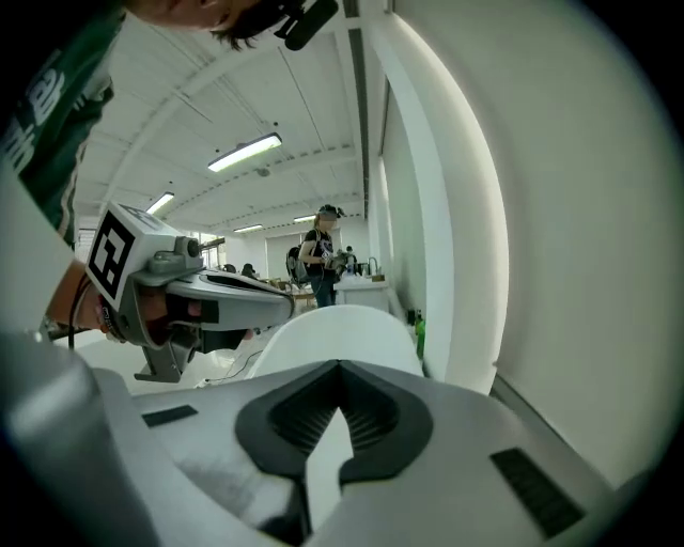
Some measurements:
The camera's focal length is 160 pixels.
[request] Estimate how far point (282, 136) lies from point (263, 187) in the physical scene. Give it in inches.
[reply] Somewhere around 48.4 in.
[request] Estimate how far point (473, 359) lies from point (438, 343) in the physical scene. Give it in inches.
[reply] Somewhere around 4.5 in.
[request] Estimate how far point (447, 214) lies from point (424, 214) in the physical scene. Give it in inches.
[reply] Somewhere around 6.2 in.
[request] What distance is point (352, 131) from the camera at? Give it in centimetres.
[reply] I'd estimate 164.7 cm.
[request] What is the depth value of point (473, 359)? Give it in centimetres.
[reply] It's about 34.3 cm away.
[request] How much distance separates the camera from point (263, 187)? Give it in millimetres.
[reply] Roughly 2573 mm.
